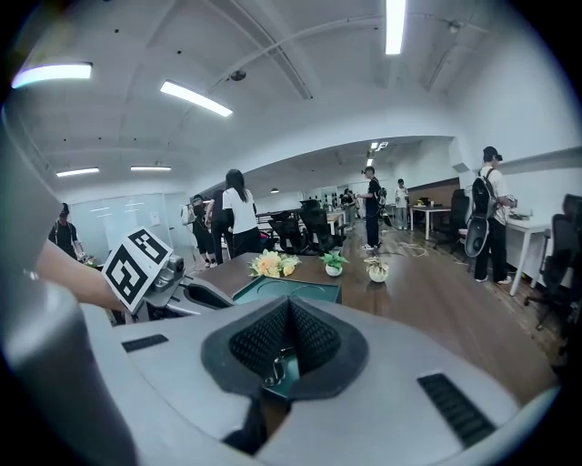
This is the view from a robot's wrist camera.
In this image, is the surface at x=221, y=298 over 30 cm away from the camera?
No
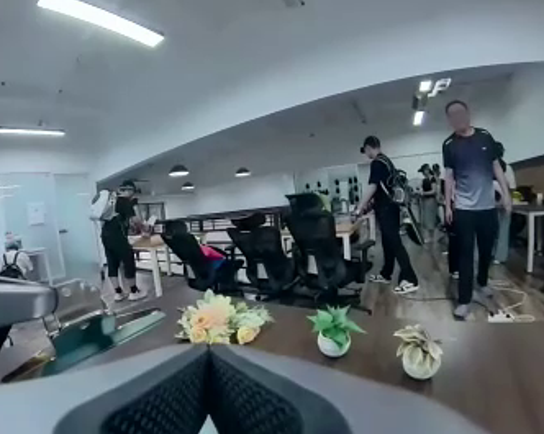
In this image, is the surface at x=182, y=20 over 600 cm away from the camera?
No
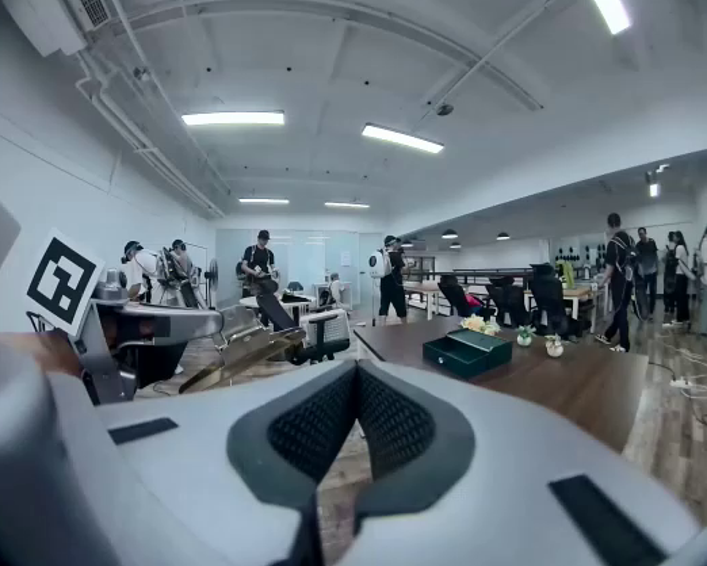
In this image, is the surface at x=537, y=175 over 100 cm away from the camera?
Yes
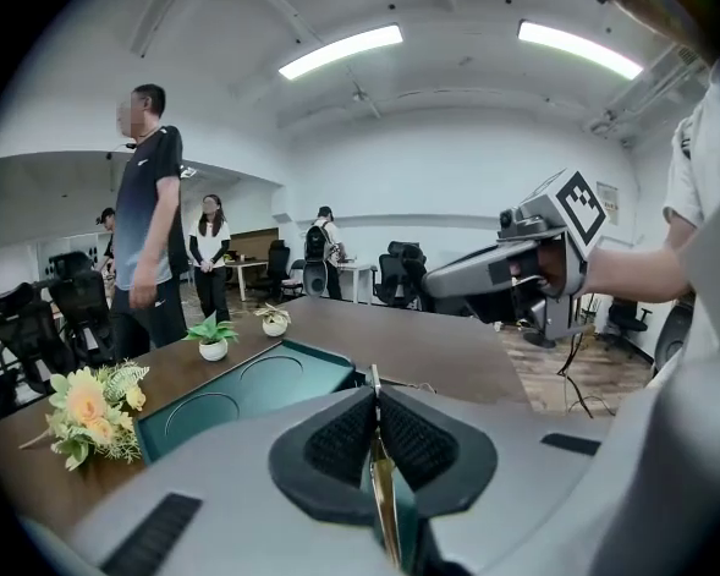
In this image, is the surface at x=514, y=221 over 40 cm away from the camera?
No
